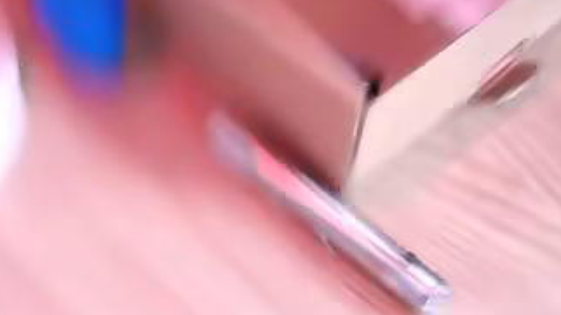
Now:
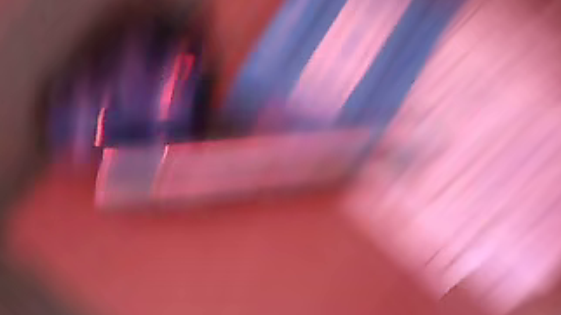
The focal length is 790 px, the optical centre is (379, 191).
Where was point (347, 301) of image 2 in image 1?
[350, 15]
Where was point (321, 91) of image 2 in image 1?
out of view
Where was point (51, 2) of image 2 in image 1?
out of view
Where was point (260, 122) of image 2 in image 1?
out of view
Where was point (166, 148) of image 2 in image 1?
out of view
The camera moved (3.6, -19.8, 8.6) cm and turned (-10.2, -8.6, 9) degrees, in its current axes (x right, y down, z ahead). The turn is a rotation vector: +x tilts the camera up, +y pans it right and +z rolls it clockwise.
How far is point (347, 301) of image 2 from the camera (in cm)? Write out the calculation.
Same point in image 1: (350, 15)
Lens distortion: small
With the camera's turn undone = (350, 15) rotated by (10.2, 8.6, -9) degrees = (430, -143)
Disparity in y = -143 - 301 = -444 px
Pixels from centre = -143 - 191 = -334 px
Depth = (focal length · move down - pixels from centre · move ahead) / disparity = (790 · (-19.8) - (-334) · 8.6) / (-444) = (-15642 - (-2872.4)) / (-444) = -12769.6 / (-444) = 28.8 cm
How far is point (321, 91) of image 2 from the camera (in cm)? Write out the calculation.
Same point in image 1: out of view, so can't triangulate
Depth by eye ≈ 31.4 cm
